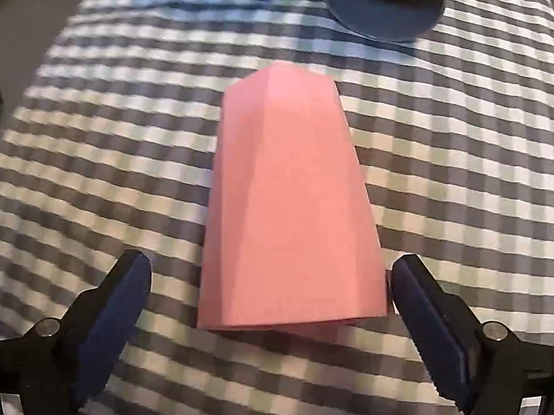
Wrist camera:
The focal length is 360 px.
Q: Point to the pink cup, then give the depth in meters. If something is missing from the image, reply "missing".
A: (290,211), 0.105 m
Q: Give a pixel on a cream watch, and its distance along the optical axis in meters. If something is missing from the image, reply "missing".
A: missing
